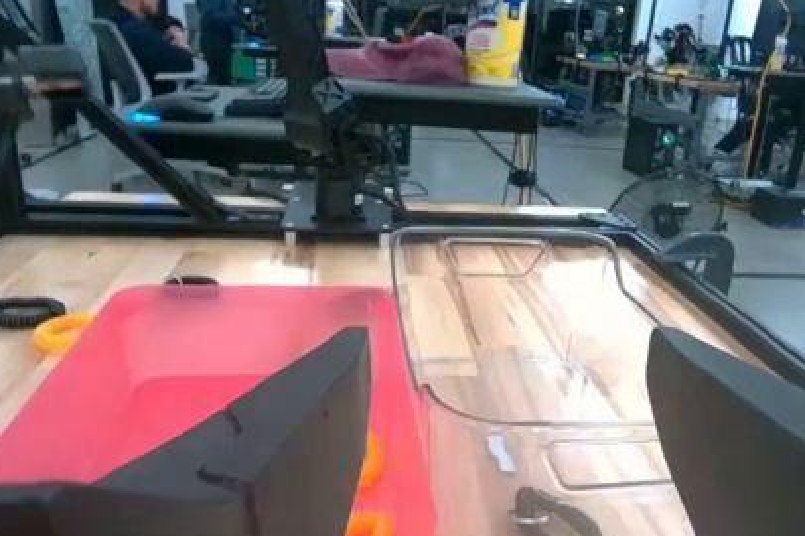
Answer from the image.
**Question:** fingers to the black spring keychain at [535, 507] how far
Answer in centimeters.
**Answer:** Approximately 28.5 centimeters.

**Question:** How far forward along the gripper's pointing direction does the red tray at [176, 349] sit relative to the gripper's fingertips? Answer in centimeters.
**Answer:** Roughly 29.3 centimeters.

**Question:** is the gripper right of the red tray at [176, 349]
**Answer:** Yep.

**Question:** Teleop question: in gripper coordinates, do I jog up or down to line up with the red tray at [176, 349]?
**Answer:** Down.

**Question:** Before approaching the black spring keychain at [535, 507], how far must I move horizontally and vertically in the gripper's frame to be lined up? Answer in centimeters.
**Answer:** 3.6 centimeters to the right, 21.0 centimeters down.

